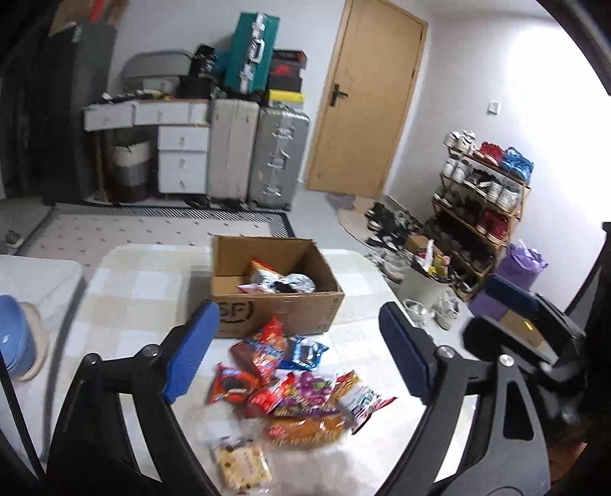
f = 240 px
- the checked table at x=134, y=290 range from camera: 17.1 inches
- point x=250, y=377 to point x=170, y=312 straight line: 8.8 inches
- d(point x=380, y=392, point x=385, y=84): 107.9 inches
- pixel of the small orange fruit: Not visible
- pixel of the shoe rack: x=481, y=198
